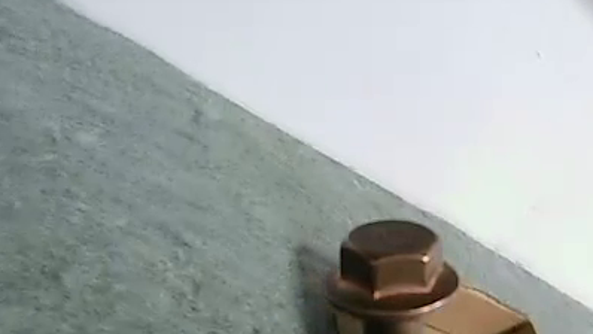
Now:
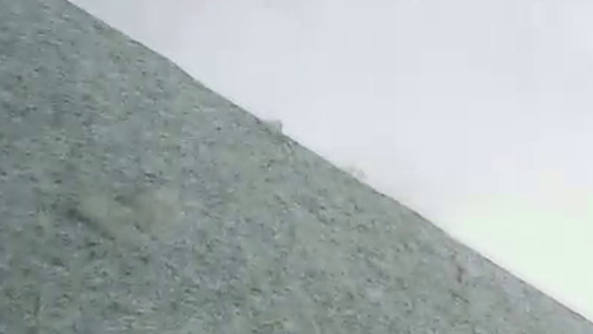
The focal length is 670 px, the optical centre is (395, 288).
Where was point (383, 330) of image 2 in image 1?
[99, 178]
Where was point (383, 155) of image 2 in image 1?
out of view
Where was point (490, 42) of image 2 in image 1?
out of view
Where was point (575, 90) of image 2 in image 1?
out of view
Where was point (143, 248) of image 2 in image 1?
out of view
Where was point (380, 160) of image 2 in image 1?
out of view
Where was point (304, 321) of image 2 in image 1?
out of view
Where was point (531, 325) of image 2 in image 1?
[282, 173]
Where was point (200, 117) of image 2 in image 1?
out of view
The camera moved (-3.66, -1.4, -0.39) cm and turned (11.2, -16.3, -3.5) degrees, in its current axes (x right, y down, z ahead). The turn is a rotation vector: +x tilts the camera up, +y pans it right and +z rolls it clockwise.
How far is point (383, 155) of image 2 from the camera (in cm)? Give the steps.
Match in image 1: out of view, so can't triangulate
Estimated depth ≈ 46.3 cm
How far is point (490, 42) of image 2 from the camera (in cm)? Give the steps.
Match in image 1: out of view, so can't triangulate
Estimated depth ≈ 41.5 cm
